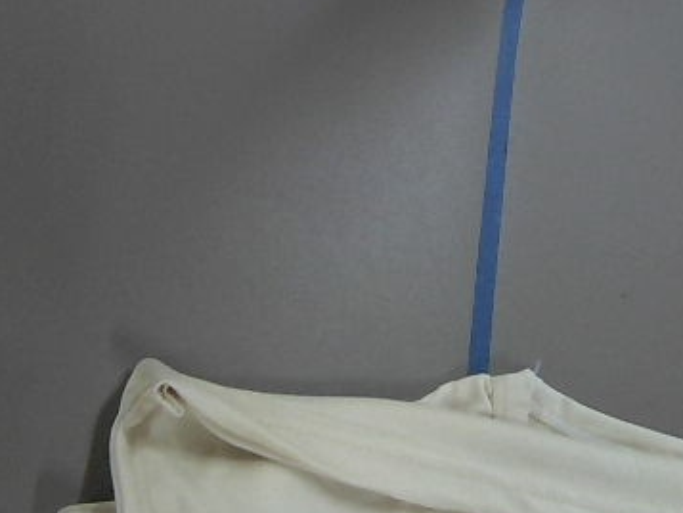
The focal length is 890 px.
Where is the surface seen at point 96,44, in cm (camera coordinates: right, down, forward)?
(-9.6, -8.3, 34.3)

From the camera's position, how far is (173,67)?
1.162 ft

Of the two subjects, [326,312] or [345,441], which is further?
[326,312]

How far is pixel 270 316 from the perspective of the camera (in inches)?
13.57

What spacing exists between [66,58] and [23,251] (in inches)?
3.08

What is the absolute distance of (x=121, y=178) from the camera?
1.096 feet

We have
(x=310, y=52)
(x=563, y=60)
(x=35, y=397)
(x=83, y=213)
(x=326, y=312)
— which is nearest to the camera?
(x=35, y=397)

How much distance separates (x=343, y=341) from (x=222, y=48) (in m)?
0.130

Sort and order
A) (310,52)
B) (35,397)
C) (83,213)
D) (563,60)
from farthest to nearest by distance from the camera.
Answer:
(563,60)
(310,52)
(83,213)
(35,397)

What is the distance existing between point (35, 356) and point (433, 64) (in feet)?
0.713

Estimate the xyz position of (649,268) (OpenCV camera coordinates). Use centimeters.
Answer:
(14.7, 0.6, 42.9)

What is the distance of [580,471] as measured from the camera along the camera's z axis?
379 millimetres

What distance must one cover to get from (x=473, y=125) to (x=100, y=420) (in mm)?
210

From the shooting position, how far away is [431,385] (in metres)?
0.365

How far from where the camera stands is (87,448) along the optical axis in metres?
0.306

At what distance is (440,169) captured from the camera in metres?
0.394

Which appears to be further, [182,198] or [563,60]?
[563,60]

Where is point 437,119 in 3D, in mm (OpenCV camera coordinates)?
(43, -62, 400)

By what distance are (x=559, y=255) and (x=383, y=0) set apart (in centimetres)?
14.2

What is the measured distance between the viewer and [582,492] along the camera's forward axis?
0.377 metres

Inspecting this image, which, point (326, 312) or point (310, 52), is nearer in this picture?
point (326, 312)

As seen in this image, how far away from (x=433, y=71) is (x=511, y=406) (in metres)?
0.154

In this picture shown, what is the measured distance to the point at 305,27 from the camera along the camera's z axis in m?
0.384
